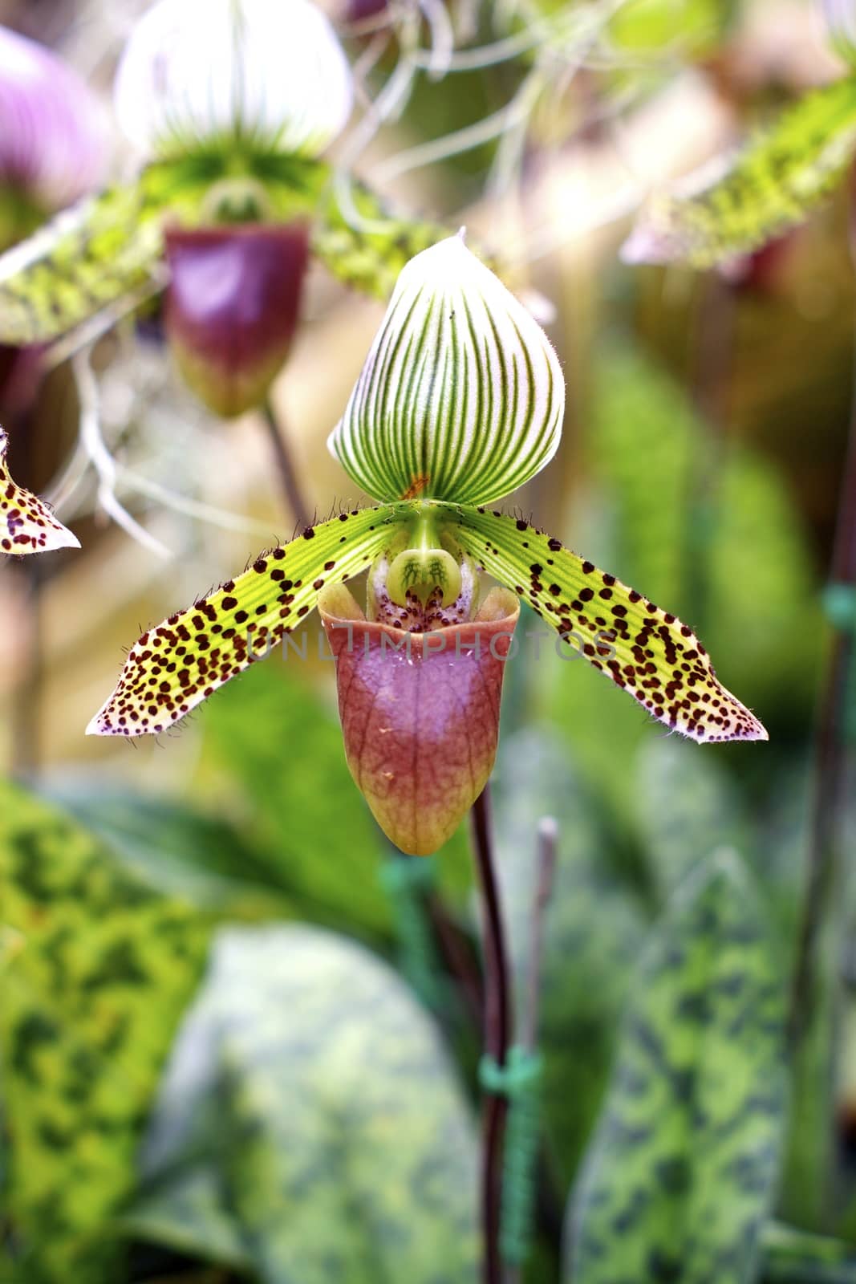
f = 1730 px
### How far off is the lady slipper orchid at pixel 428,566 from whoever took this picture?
I'd estimate 26.9 cm.

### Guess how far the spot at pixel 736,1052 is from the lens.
Around 33.2 cm.

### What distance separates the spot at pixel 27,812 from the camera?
Estimated at 36.9 cm.

